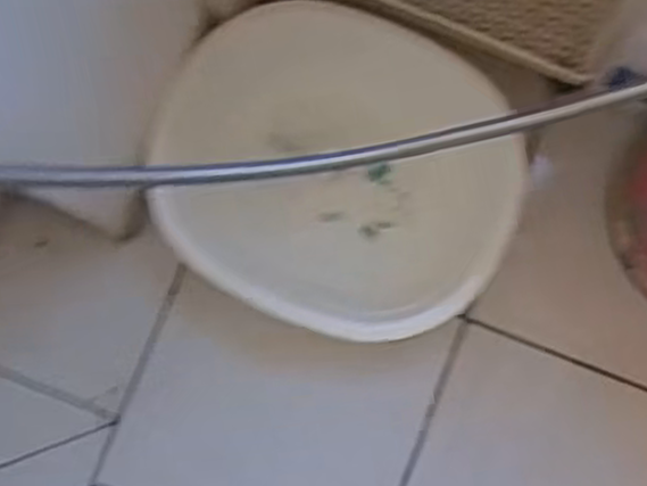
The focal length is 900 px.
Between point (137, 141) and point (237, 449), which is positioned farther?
point (237, 449)

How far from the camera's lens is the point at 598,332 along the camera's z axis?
3.599ft

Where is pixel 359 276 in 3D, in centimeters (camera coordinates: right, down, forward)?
(4.0, 3.6, 97.8)

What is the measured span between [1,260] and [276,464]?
368 mm

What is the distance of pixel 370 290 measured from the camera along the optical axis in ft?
3.22

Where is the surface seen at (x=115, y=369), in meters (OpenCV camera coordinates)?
(-0.223, 0.136, 0.982)

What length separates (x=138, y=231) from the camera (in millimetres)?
959

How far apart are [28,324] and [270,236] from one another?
281 mm

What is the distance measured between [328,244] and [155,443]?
0.28 meters

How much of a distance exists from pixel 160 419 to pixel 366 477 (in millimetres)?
229

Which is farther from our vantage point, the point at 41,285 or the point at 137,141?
the point at 41,285

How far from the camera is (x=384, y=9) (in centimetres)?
94.8

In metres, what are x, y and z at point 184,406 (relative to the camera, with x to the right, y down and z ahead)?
(-0.147, 0.174, 0.970)

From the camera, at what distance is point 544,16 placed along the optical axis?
3.070 ft

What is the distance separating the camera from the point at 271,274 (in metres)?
0.95

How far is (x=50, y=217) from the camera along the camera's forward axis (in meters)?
0.96

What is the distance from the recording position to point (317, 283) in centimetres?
96.7

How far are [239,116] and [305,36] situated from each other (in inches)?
4.30

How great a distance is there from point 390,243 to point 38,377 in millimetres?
406

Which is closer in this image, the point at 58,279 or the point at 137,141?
the point at 137,141

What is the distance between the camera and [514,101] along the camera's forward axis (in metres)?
0.98
